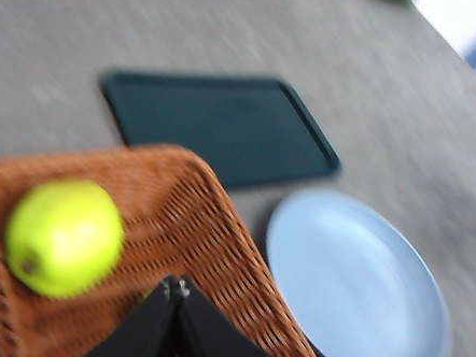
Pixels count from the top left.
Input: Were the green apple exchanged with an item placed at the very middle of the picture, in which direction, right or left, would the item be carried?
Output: Left.
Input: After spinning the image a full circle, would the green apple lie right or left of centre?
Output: Left.
